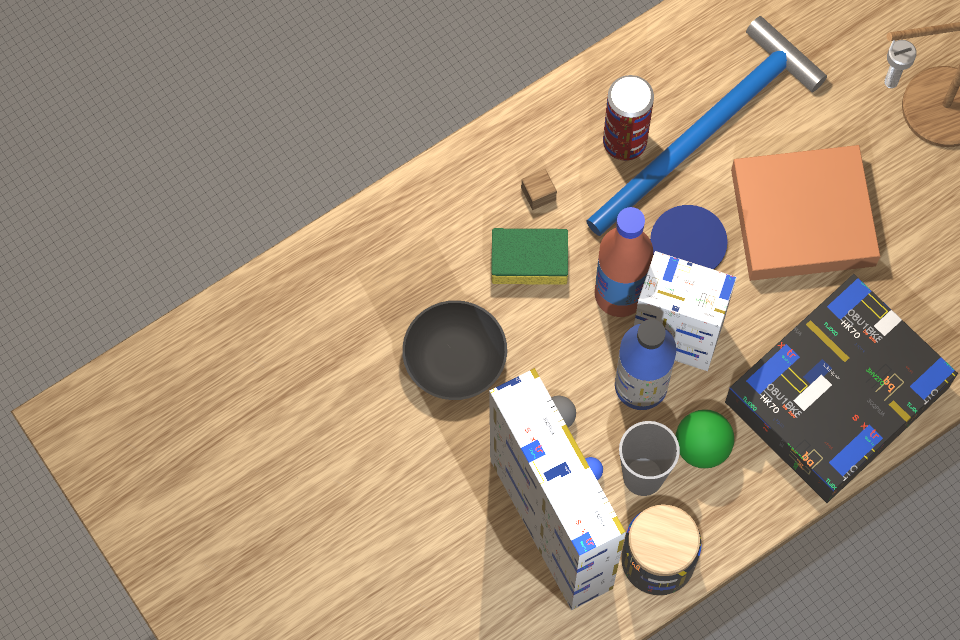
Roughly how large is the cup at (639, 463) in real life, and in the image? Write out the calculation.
Real size ≈ 8.2 cm
Edges: (625, 485), (665, 426)
Size in pixels = √((665 - 625)² + (485 - 426)²) = 71 px
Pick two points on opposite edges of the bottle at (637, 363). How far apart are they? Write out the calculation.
Real size ≈ 6.0 cm
Edges: (618, 360), (672, 369)
Size in pixels = √((672 - 618)² + (369 - 360)²) = 55 px
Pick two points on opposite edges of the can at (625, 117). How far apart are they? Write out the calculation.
Real size ≈ 5.2 cm
Edges: (605, 115), (650, 120)
Size in pixels = √((650 - 605)² + (120 - 115)²) = 45 px
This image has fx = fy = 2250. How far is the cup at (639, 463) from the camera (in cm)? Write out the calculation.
Distance from the camera = focal length × real size / size in pixels = 2250 × 8.2 / 71 = 259.9 cm
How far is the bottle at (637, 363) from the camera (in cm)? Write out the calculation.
Distance from the camera = focal length × real size / size in pixels = 2250 × 6.0 / 55 = 245.5 cm
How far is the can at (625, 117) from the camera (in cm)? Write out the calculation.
Distance from the camera = focal length × real size / size in pixels = 2250 × 5.2 / 45 = 260.0 cm
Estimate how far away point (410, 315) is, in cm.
262.5
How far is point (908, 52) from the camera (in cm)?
245.9
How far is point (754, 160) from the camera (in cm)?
264.7
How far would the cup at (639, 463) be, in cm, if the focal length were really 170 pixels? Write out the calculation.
Distance from the camera = focal length × real size / size in pixels = 170 × 8.2 / 71 = 19.6 cm
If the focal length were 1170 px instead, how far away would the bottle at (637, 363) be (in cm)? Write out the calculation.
Distance from the camera = focal length × real size / size in pixels = 1170 × 6.0 / 55 = 127.6 cm
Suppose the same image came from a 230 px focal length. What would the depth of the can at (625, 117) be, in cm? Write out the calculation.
Distance from the camera = focal length × real size / size in pixels = 230 × 5.2 / 45 = 26.6 cm
